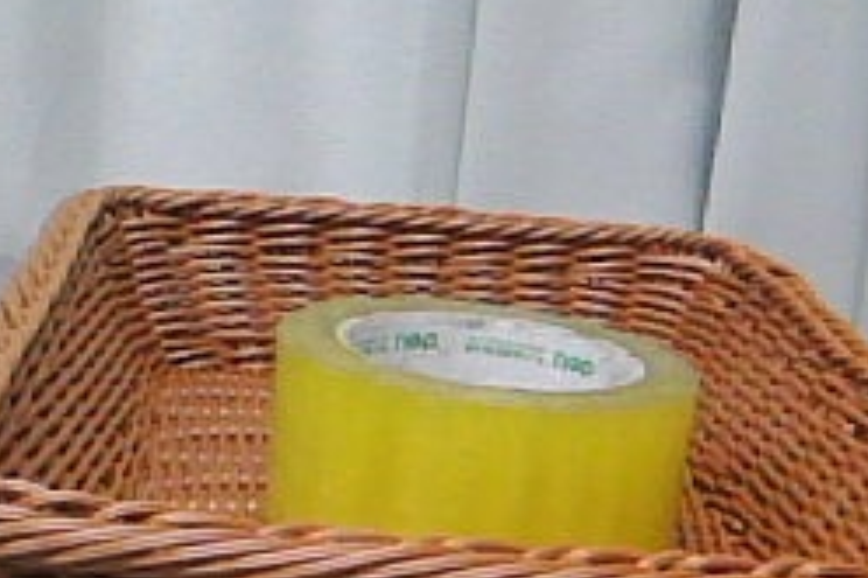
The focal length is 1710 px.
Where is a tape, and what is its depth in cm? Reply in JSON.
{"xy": [432, 418], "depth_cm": 39.8}
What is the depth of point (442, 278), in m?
0.61
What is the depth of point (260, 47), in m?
0.75
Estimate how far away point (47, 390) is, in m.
0.42
